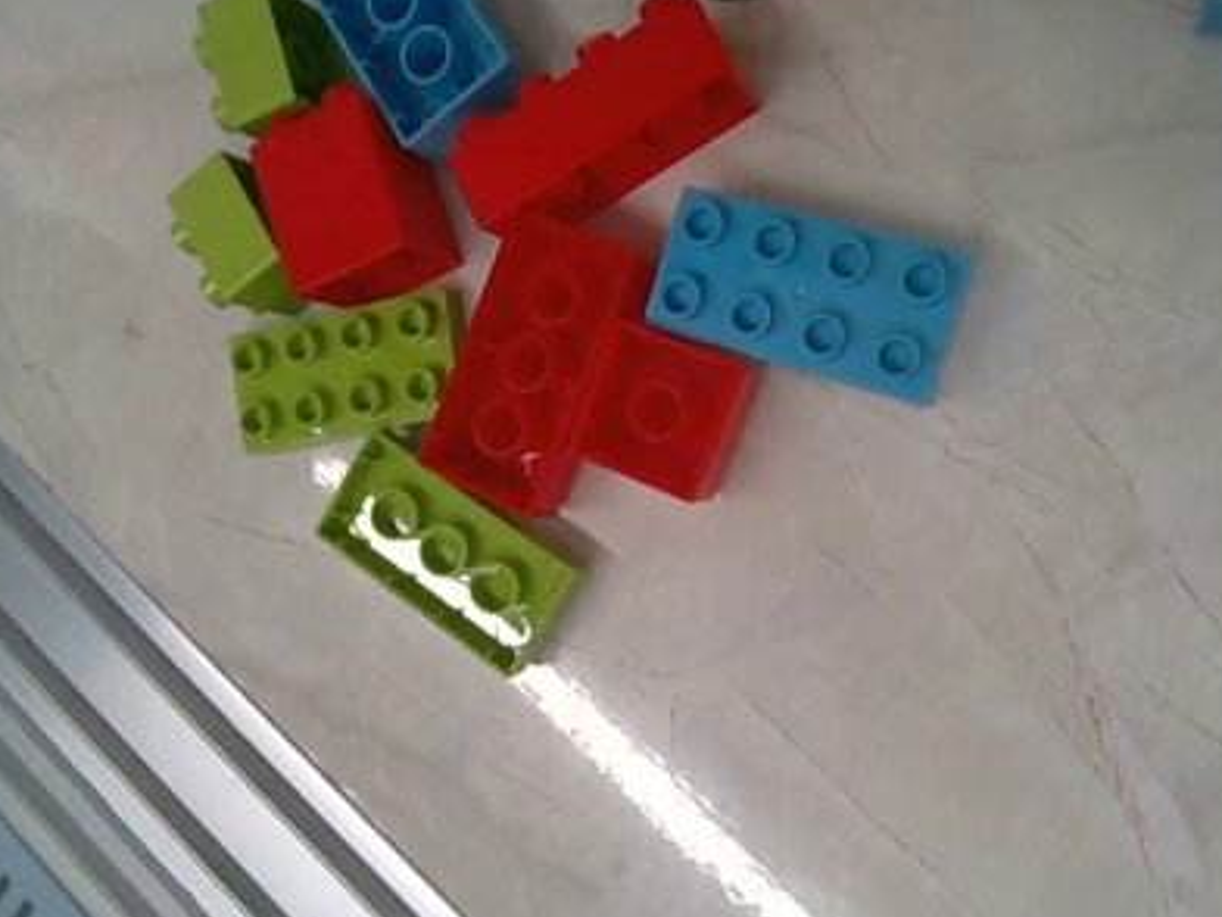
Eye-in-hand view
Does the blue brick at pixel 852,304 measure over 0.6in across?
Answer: yes
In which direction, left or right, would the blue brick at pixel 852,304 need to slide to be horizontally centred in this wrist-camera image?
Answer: left
